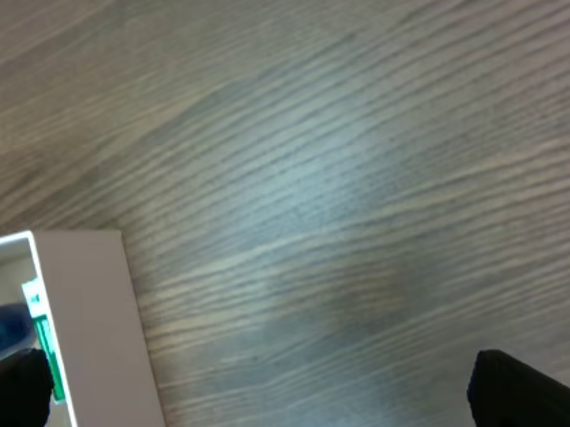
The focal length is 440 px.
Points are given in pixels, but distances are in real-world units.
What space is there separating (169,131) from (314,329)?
0.182 metres

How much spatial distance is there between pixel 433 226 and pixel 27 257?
305 mm

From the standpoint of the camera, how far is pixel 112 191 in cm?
33.3

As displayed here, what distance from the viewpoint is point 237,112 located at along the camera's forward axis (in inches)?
12.82

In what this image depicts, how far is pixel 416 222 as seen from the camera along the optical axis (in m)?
0.310

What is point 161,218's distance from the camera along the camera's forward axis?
12.92 inches

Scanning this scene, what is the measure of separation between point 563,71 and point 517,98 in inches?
1.32

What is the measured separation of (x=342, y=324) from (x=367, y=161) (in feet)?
0.380

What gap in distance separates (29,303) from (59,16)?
0.747 ft

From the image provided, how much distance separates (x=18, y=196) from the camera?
340 millimetres

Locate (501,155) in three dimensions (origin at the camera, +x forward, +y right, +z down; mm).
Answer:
(307, 145, -39)

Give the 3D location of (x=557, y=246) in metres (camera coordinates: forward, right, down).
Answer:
(0.301, 0.178, 0.022)

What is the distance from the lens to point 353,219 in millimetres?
314

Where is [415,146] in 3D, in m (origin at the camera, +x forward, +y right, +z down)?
(0.312, 0.090, -0.047)

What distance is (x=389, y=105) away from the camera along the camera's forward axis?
31.5 cm

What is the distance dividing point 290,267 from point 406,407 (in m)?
0.123

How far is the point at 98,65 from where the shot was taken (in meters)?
0.338

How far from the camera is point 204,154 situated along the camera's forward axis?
32.7 centimetres
